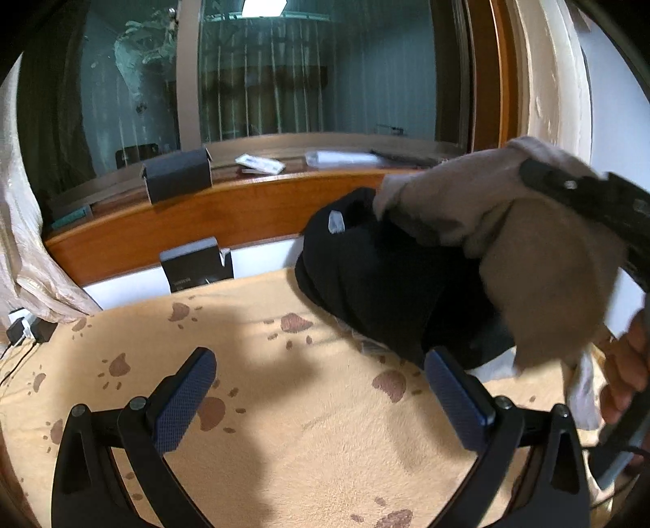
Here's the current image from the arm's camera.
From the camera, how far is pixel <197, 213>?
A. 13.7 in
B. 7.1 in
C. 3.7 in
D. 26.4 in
A

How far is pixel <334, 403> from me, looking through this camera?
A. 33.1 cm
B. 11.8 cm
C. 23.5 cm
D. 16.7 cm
C

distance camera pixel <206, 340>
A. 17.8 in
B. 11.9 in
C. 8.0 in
B

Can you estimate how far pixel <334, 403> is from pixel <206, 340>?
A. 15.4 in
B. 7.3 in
B

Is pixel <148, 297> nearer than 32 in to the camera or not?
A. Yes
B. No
A

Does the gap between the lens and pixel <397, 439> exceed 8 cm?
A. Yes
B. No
A

